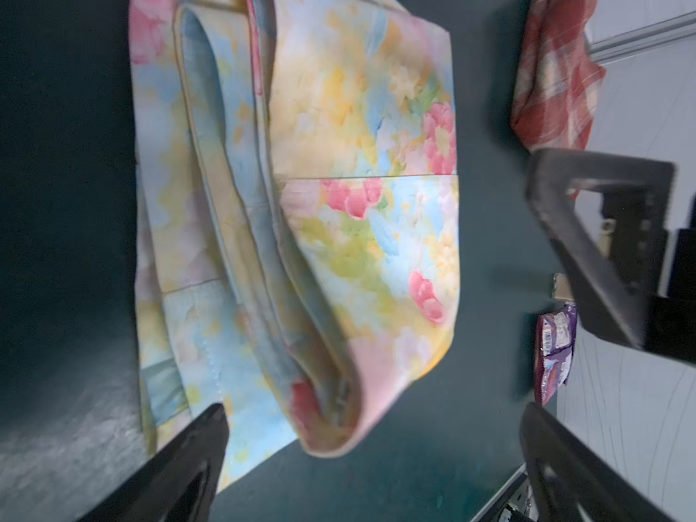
[request] If I'm looking through this camera, how far away is the spot at pixel x=32, y=282 (millimeters)?
[reply] Around 111 millimeters
[request] If I'm looking through this camera, how far away is the spot at pixel x=356, y=494 (millimeters)?
[reply] Around 217 millimeters
[request] If I'm looking through this camera, how far away is the spot at pixel x=352, y=87 (millimeters)?
[reply] Around 144 millimeters
[request] If I'm looking through this camera, how far away is the spot at pixel x=321, y=501 (millimeters)?
[reply] Around 197 millimeters
[request] If I'm looking through this camera, how far away is the spot at pixel x=398, y=486 (millimeters)?
[reply] Around 247 millimeters
[request] If I'm looking through this camera, how far away is the spot at pixel x=371, y=45 (millimeters)?
[reply] Around 149 millimeters
[request] Roughly how far is the spot at pixel x=398, y=486 from the spot at pixel x=383, y=142 in the actual scene (millimeters)?
[reply] Around 241 millimeters
